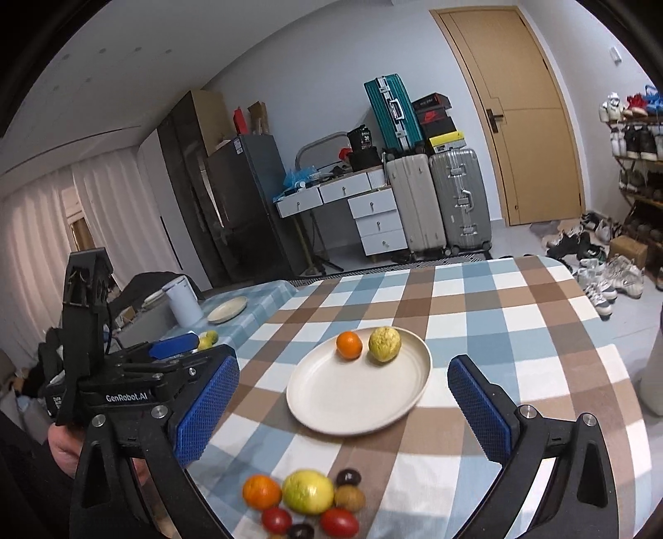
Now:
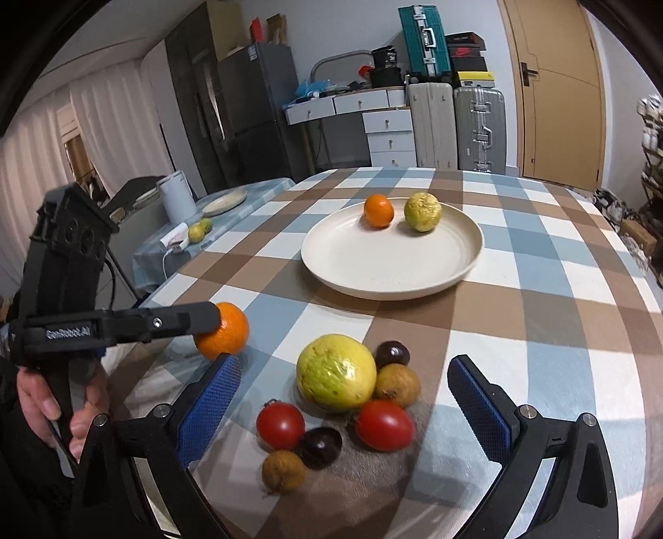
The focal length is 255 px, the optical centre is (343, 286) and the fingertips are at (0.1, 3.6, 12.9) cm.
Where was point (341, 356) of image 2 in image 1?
[306, 485]
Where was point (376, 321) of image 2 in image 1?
[342, 450]
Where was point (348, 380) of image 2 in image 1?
[311, 500]
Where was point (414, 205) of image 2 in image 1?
[374, 342]
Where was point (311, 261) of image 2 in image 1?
[294, 404]
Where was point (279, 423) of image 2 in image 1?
[274, 518]
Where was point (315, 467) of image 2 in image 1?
out of view
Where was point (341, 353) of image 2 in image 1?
[306, 484]
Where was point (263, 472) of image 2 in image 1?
out of view
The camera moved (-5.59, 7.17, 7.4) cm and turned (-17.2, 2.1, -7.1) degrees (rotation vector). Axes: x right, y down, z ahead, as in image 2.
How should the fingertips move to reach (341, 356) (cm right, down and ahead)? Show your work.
Match in image 1: (306, 485)
Lens distortion: too large to triangulate
Depth ≈ 13.7 cm
Right of the camera = (x - centre x) * depth / focal length = (341 - 343) * 13.7 / 255 = -0.1 cm
Down from the camera = (y - centre y) * depth / focal length = (356 - 286) * 13.7 / 255 = 3.8 cm
From the fingertips = (right, down, depth) - fingertips = (-0.1, 3.8, 13.7) - (0.1, 3.6, 12.9) = (-0.2, 0.2, 0.8) cm
If I closed now, would that point be between the fingertips? maybe
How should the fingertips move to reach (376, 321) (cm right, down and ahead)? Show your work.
Match in image 1: (342, 450)
Lens distortion: too large to triangulate
Depth ≈ 21.4 cm
Right of the camera = (x - centre x) * depth / focal length = (376 - 343) * 21.4 / 255 = 2.8 cm
Down from the camera = (y - centre y) * depth / focal length = (321 - 286) * 21.4 / 255 = 2.9 cm
From the fingertips = (right, down, depth) - fingertips = (2.8, 2.9, 21.4) - (0.1, 3.6, 12.9) = (2.7, -0.7, 8.5) cm
If I closed now, would that point be between the fingertips? no
